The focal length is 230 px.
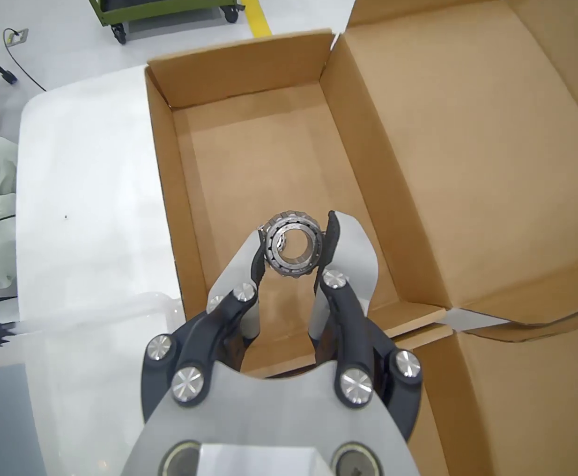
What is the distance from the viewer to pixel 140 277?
235 mm

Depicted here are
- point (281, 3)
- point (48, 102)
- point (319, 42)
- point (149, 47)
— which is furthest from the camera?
point (281, 3)

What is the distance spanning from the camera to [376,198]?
241 millimetres

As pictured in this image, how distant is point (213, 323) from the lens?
0.08 metres

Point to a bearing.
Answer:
(292,248)

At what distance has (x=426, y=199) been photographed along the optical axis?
0.641ft

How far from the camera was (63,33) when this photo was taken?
93.1 cm

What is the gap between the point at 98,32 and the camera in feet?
3.13

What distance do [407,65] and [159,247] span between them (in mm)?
324

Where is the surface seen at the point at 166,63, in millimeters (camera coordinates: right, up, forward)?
(-125, 178, 211)

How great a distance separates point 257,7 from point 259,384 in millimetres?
1649

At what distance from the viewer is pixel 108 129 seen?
10.33 inches

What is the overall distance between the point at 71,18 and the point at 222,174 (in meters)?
1.67

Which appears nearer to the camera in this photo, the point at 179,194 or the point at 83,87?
the point at 179,194

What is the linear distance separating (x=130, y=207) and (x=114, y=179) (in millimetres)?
44

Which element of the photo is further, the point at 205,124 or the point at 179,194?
the point at 205,124

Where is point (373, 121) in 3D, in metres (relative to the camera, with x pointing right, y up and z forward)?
(0.083, 0.116, 0.218)

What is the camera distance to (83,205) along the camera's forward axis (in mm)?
244
